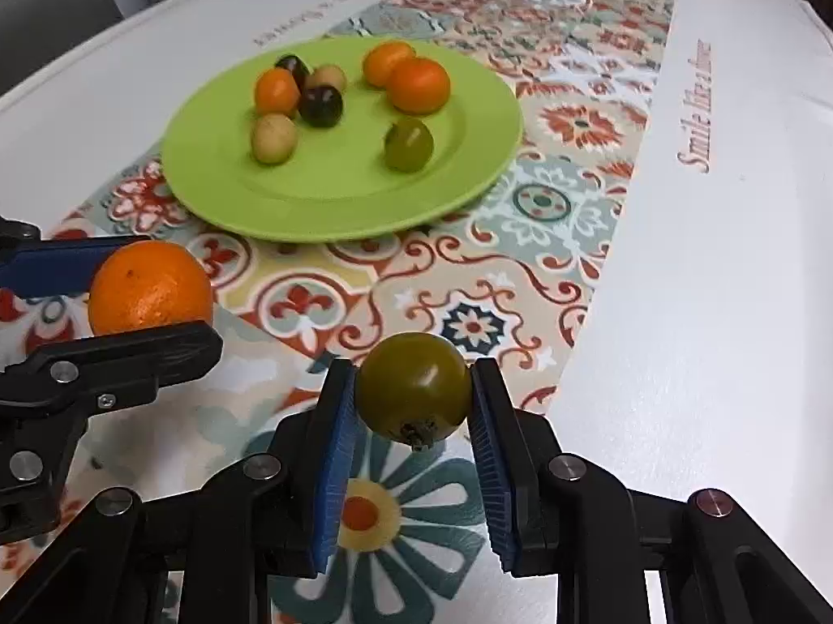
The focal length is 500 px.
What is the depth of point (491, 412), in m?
0.095
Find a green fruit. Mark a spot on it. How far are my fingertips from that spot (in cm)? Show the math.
Where the fingertips would meet: pixel (417, 375), depth ≈ 12.9 cm
Green fruit: pixel (412, 383), depth ≈ 10.6 cm
Forward = object depth - fingertip depth = 10.6 - 12.9 = -2.3 cm
Right of the fingertips ≈ -0.1 cm
Down from the fingertips ≈ -0.5 cm
Distance = √(forward² + right² + down²) = √((-2.3)² + (-0.1)² + (-0.5)²) = 2.4 cm
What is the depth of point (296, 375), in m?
0.192
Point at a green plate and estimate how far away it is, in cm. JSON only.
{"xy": [335, 190], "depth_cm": 26.2}
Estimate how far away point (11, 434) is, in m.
0.071
